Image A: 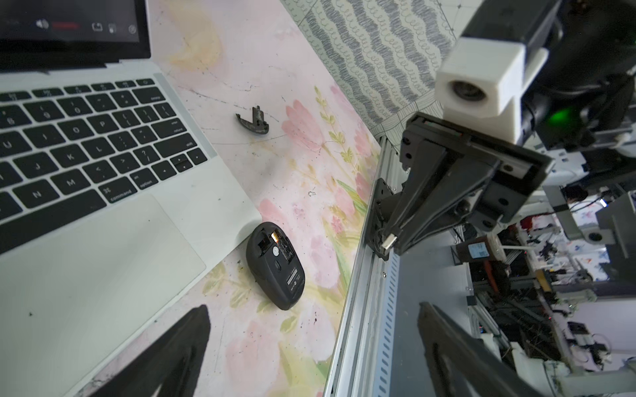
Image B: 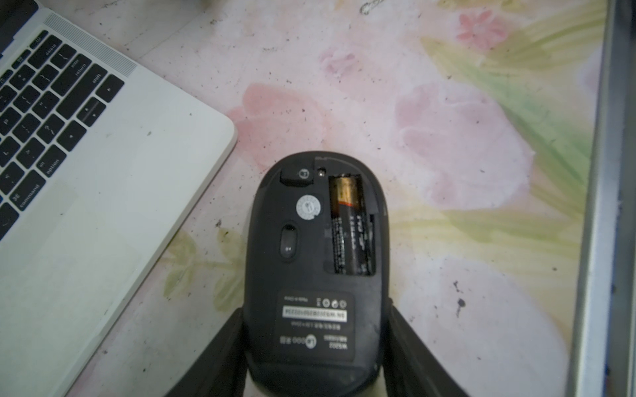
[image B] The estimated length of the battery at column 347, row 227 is 39 millimetres.
